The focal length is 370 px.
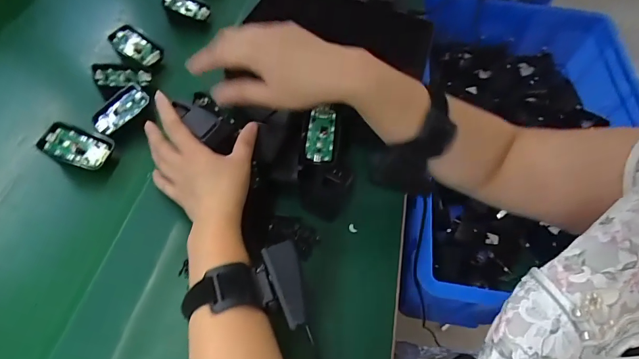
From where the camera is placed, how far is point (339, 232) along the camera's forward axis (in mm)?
421

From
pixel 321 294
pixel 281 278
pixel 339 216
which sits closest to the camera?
pixel 281 278

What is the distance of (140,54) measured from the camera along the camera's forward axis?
0.51 m

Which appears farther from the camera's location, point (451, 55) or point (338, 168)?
point (451, 55)

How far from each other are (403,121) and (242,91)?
144mm

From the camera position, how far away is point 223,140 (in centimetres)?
42.7

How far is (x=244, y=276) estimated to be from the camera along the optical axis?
0.30m

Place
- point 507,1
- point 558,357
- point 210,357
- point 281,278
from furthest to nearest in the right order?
1. point 507,1
2. point 281,278
3. point 210,357
4. point 558,357

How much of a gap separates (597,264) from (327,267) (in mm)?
234

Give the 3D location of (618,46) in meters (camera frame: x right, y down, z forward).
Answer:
(0.547, -0.242, 0.694)

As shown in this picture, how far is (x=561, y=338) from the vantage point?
231 mm

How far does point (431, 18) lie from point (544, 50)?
10.23 inches

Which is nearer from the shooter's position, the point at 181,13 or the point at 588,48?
the point at 181,13

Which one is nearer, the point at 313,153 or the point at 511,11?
the point at 313,153

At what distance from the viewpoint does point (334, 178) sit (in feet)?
1.41

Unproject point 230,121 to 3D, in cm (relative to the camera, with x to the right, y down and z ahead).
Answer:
(-9.9, -6.5, 41.4)

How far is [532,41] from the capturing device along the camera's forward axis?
70.1 cm

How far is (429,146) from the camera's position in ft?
1.10

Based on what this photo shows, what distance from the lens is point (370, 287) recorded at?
15.60 inches

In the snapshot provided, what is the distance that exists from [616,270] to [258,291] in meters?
0.24

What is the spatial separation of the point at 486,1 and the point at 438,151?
1.639 feet

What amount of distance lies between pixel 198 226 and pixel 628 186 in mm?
334

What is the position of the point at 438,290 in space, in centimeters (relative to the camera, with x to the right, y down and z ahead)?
(13.7, 12.9, 43.6)
